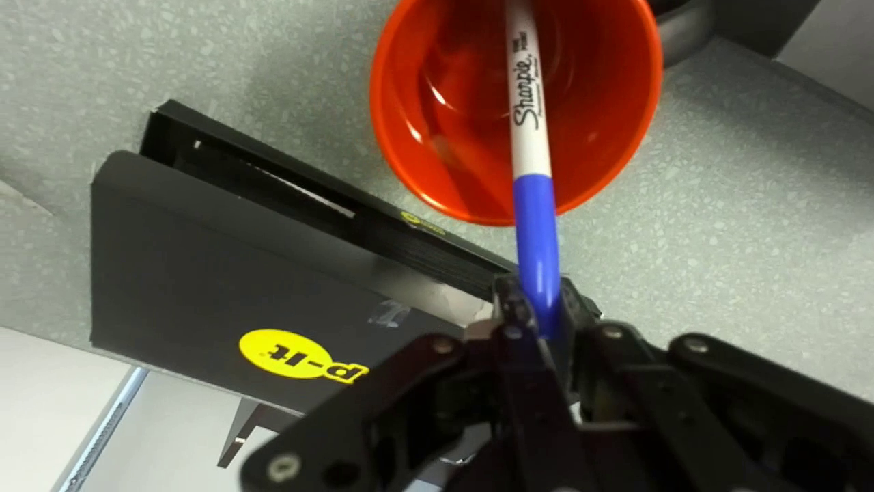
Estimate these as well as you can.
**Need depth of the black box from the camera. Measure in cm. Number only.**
21.2

